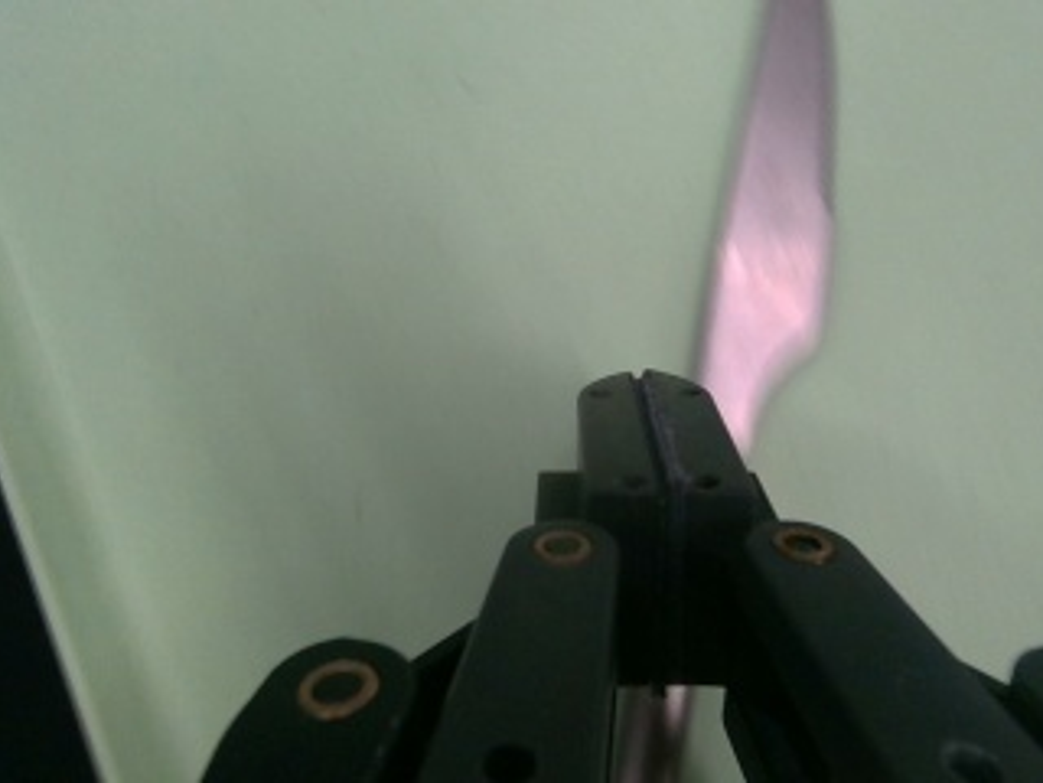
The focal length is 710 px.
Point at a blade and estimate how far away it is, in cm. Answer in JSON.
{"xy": [777, 230], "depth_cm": 14.0}
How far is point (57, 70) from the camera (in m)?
0.177
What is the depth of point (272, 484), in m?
0.149
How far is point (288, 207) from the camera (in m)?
0.160
